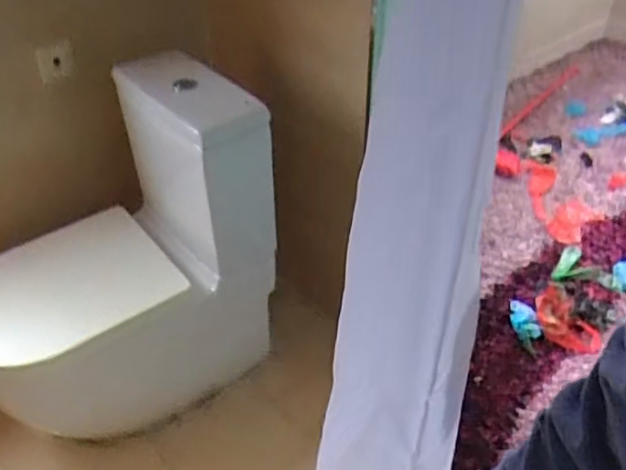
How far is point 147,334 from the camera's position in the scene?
1400mm

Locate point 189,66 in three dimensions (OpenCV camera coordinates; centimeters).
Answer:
(-28.0, -38.2, 145.8)

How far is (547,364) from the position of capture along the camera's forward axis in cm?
173.9

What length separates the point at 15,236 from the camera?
1785 millimetres

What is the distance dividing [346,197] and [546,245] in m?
0.829

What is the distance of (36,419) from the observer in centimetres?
141.3

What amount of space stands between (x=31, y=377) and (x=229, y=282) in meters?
0.466

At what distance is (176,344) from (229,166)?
43.3 centimetres

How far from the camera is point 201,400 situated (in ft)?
5.247

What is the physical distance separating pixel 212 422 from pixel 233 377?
0.397ft

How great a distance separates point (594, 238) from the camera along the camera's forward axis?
7.097ft

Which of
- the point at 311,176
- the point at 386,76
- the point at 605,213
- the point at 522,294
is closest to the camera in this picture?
the point at 386,76

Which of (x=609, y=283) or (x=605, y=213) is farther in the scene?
(x=605, y=213)

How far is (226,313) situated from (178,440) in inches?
13.31

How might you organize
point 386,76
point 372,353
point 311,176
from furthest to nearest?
point 311,176 → point 372,353 → point 386,76

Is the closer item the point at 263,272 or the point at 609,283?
the point at 263,272

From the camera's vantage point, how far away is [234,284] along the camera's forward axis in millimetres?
1505

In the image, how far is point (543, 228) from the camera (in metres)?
2.253

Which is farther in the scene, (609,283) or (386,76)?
(609,283)

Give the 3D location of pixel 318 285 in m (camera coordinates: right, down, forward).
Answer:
(0.013, 0.130, 1.667)

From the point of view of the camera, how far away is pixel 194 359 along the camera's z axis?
1.527m

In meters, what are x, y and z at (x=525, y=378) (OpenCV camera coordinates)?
(0.548, 0.369, 1.702)

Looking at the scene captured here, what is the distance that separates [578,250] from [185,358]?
1.303 m
